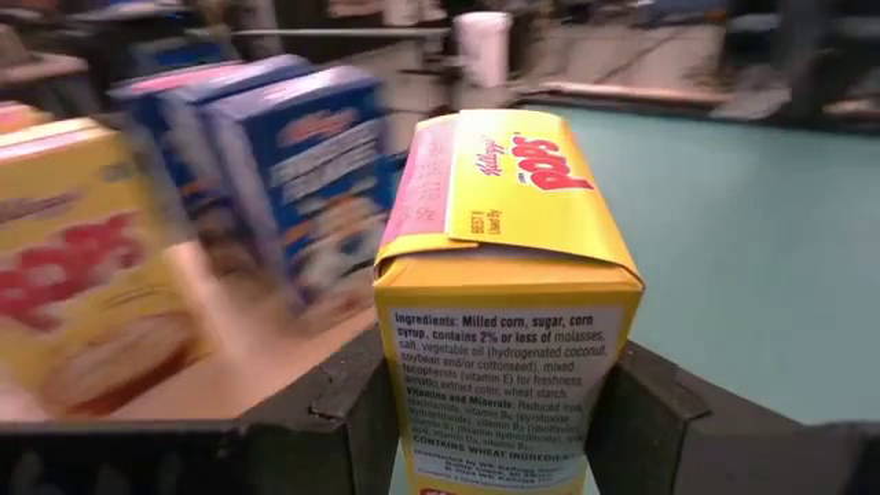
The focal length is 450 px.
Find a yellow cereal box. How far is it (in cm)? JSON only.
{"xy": [509, 286], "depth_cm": 6.5}
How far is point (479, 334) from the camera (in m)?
0.07
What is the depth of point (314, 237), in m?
0.22
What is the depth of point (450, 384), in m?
0.08
